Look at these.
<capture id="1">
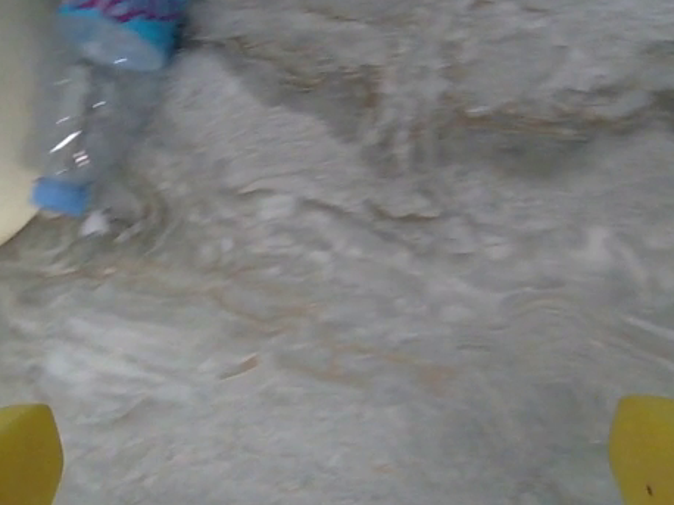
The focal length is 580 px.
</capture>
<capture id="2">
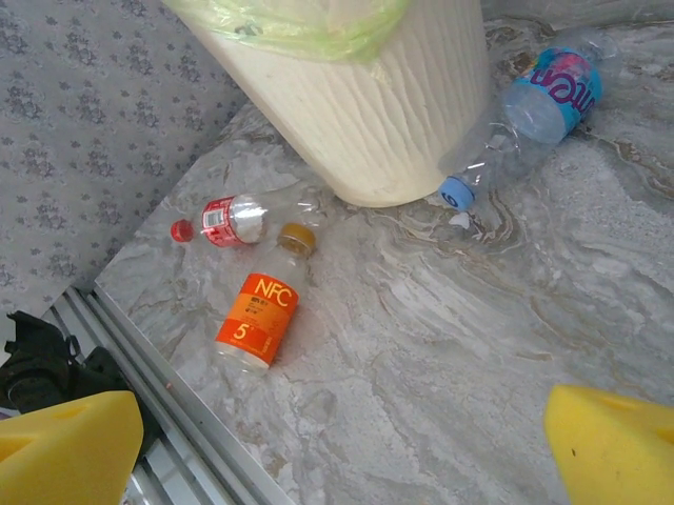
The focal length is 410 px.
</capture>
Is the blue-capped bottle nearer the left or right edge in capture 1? Left.
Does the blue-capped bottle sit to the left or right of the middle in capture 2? Right.
